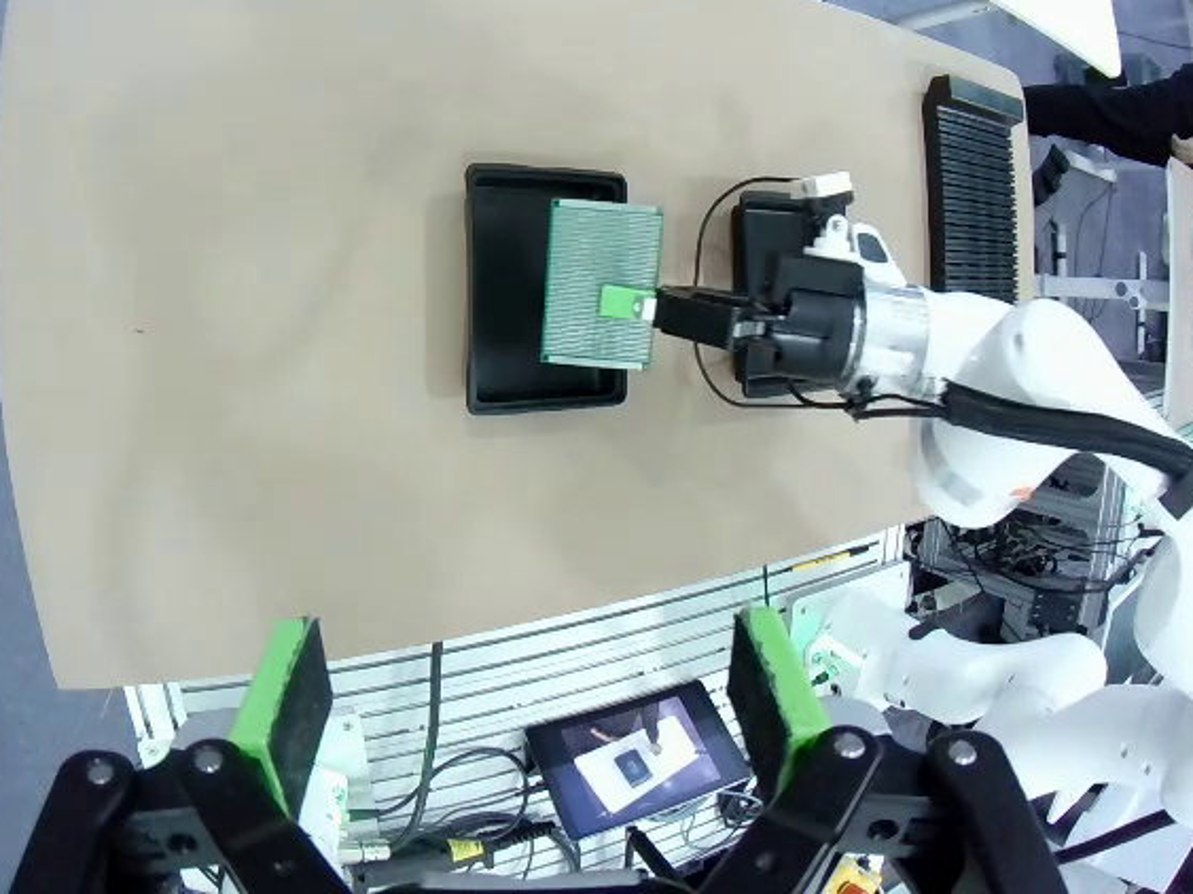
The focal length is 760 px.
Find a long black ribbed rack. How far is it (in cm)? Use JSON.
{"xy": [971, 174], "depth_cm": 79.6}
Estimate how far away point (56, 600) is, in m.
0.49
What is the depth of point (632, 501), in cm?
68.0
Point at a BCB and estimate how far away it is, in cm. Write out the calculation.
Pixel: (600, 280)
Edges: (596, 368), (607, 201)
Span in the image = √((607 − 596)² + (368 − 201)²) = 167 px
Real span ≈ 12.1 cm
Distance = focal length × real span ÷ span in the image = 760 × 12.1 ÷ 167 = 55.1 cm
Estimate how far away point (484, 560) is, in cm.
62.9
